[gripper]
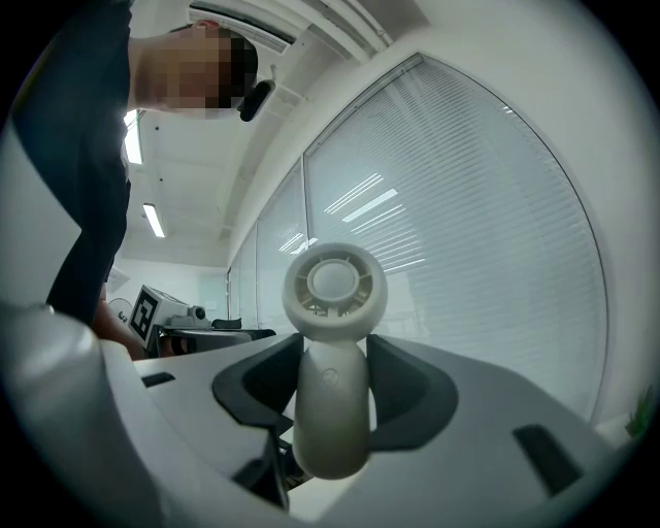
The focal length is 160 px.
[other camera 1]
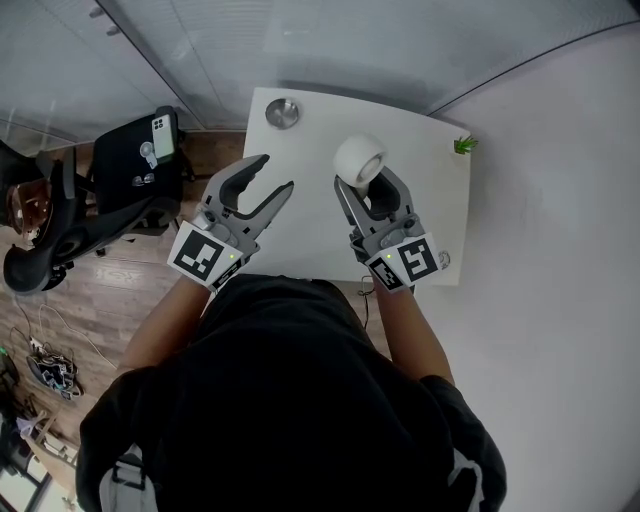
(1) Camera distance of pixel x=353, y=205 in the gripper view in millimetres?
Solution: around 728 millimetres
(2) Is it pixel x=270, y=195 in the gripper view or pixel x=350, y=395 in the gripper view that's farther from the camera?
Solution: pixel x=270, y=195 in the gripper view
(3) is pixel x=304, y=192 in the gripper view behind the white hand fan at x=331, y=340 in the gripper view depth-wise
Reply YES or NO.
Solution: YES
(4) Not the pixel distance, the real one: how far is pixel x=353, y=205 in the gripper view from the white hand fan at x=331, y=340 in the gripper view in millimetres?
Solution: around 708 millimetres
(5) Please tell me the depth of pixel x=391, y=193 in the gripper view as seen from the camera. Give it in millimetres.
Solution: around 579 millimetres
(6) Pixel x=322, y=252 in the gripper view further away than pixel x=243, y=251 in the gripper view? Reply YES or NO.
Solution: NO
